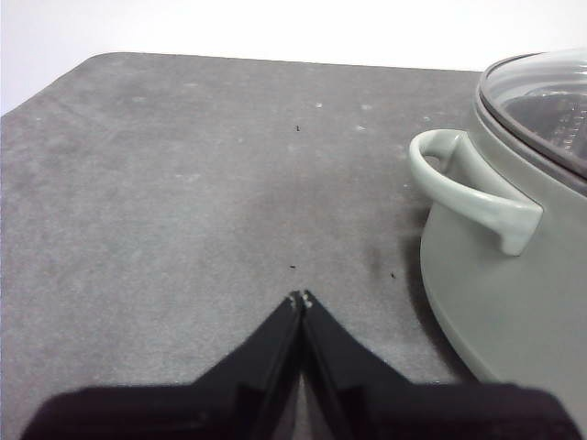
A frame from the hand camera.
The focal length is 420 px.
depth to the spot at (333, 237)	33 centimetres
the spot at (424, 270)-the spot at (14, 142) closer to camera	the spot at (424, 270)
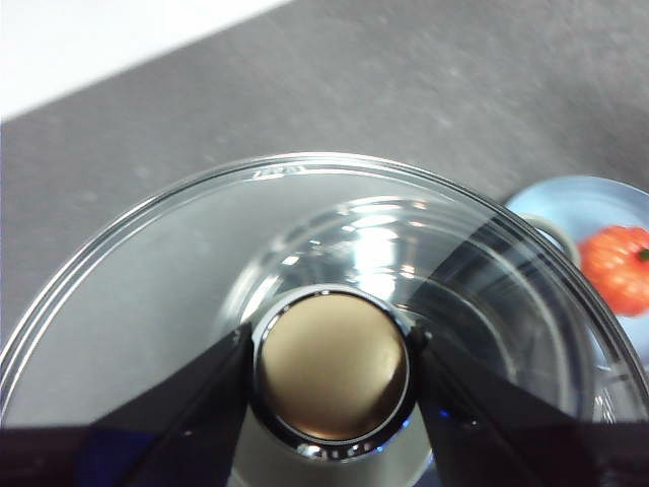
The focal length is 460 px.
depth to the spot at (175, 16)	64 centimetres
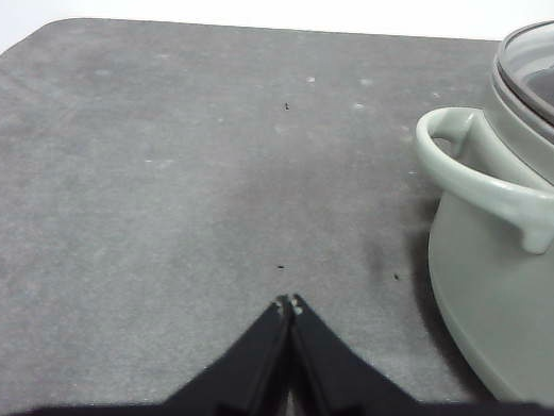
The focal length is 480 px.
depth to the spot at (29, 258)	30 centimetres
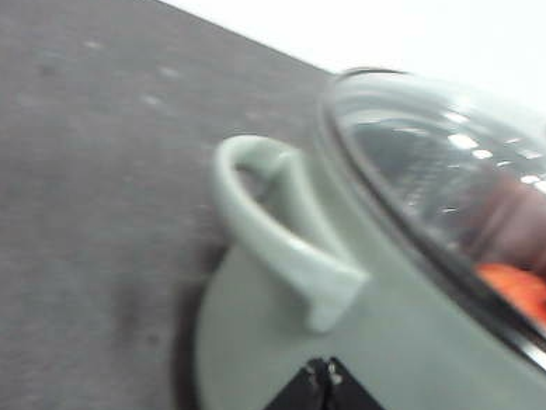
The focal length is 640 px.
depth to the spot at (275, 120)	60 centimetres
